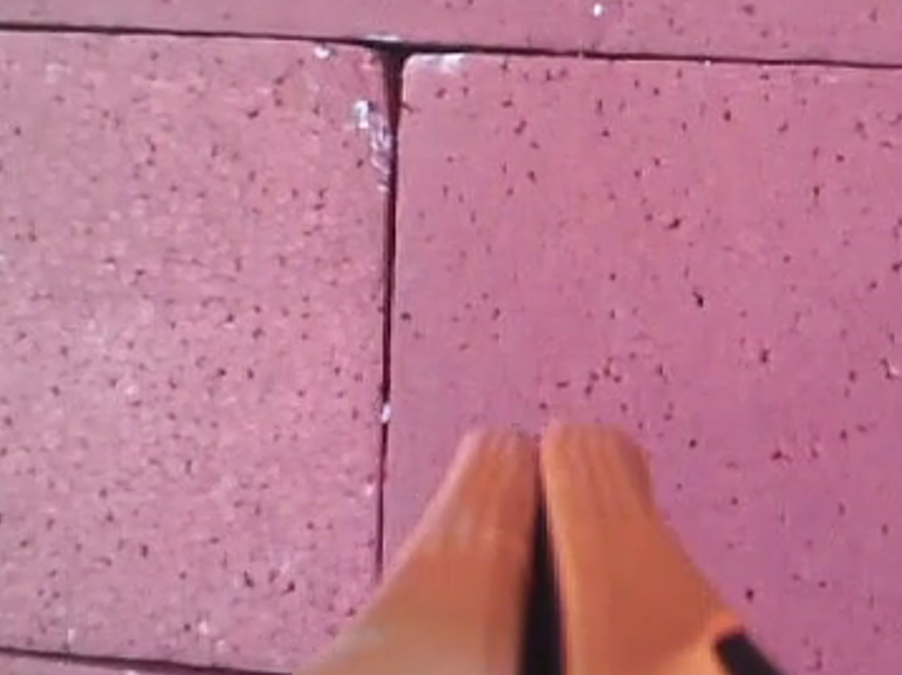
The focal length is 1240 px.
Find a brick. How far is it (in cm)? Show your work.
Location: (64, 273)
Edge pixels: (53, 648), (70, 36)
Span in the image = √((70 − 53)² + (648 − 36)²) = 612 px
Real span ≈ 11.9 cm
Depth = focal length × real span / span in the image = 1240 × 11.9 / 612 = 24.1 cm
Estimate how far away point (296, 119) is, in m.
0.232
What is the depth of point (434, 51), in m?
0.229
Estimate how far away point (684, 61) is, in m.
0.219
